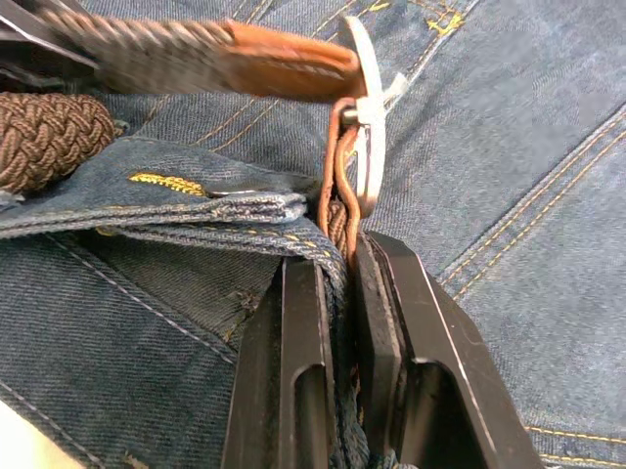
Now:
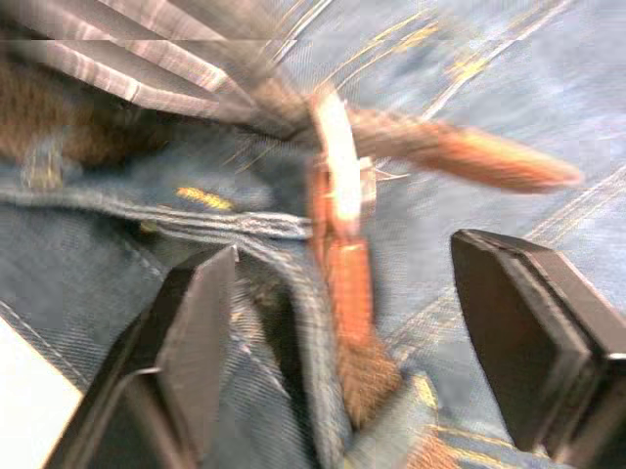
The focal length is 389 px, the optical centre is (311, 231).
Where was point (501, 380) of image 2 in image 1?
on the gripper
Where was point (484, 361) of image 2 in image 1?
on the gripper
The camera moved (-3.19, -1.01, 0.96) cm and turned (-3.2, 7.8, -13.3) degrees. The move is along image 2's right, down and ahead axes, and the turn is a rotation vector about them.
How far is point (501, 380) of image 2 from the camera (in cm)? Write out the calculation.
Match in image 1: it moves with the camera, so can't triangulate
Depth by eye ≈ 7.5 cm
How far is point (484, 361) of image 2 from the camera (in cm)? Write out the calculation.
Match in image 1: it moves with the camera, so can't triangulate
Depth by eye ≈ 8.3 cm
